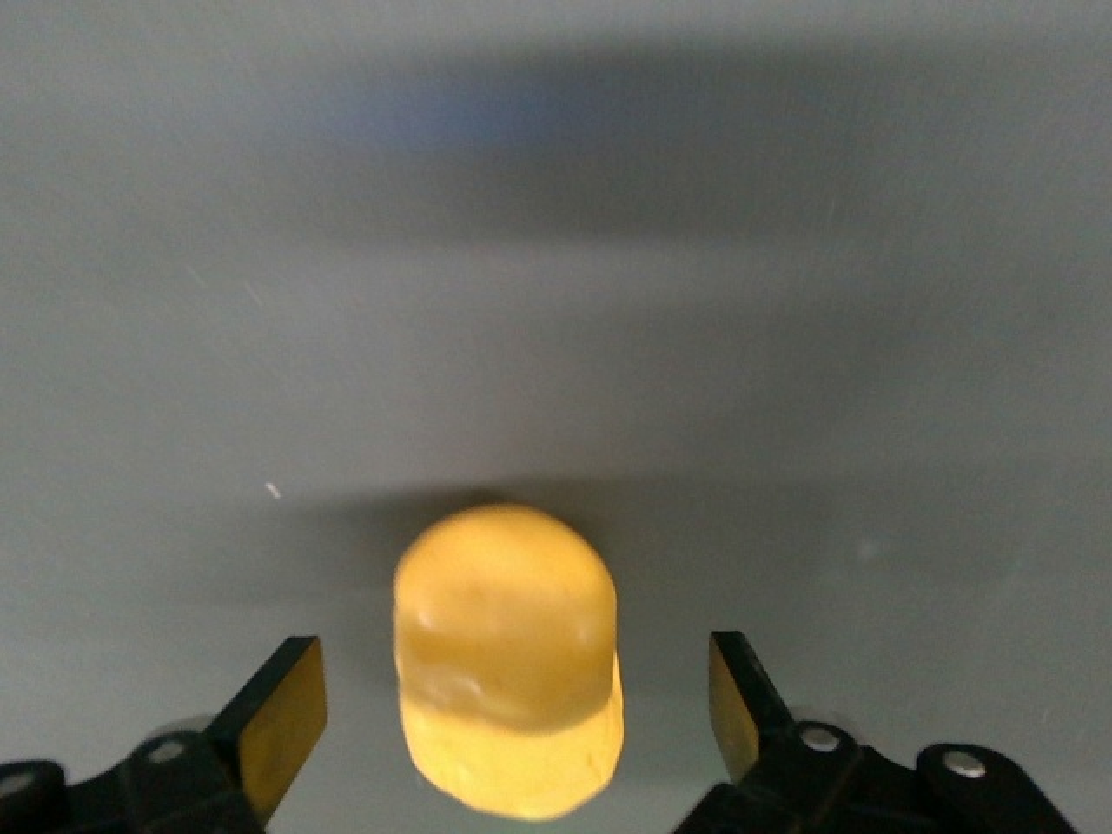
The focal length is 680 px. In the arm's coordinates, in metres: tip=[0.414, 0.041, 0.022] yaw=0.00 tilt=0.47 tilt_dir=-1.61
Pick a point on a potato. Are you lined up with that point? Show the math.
Potato: pixel (506, 681)
Where the gripper would land: (519, 679)
Error right in the image: about -0.002 m
Error up in the image: about 0.010 m
Image right, in the arm's axes = (cos(yaw), sin(yaw)) = (cos(0.00), sin(0.00)) = (1.000, 0.000)
Image up, in the arm's axes = (-sin(yaw), cos(yaw)) = (0.000, 1.000)
Move = error right * image right + error up * image up = -0.002 * (1.000, 0.000) + 0.010 * (0.000, 1.000) = (-0.002, 0.010) m
Target = tip + move = (0.414, 0.041) + (-0.002, 0.010) = (0.412, 0.051) m
Length of the move = sqrt((-0.002)^2 + 0.010^2) = 0.010 m
Lined up (within 0.02 m)? 0.010 < 0.02, so yes
